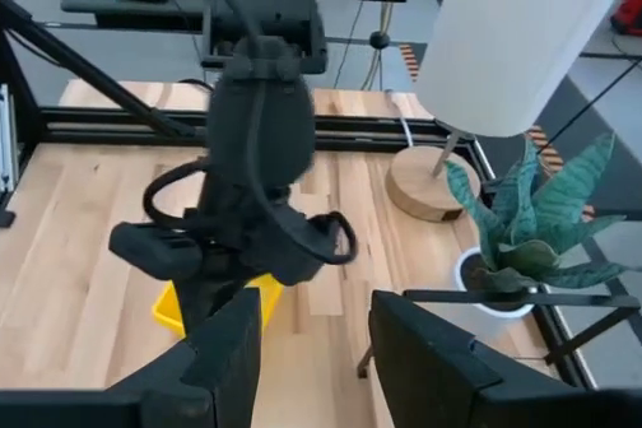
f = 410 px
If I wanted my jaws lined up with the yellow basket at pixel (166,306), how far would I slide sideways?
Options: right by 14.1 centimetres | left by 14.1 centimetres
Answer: left by 14.1 centimetres
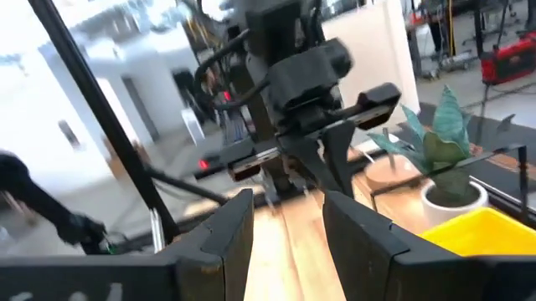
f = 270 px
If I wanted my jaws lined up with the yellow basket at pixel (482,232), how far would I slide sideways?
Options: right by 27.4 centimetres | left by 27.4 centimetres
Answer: right by 27.4 centimetres
